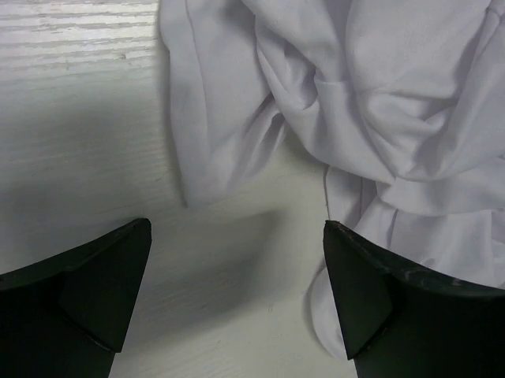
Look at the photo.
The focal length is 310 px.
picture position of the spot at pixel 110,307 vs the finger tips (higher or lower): lower
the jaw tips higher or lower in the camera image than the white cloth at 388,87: lower
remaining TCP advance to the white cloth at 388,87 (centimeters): 2.8
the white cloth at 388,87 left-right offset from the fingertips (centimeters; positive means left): -6.1
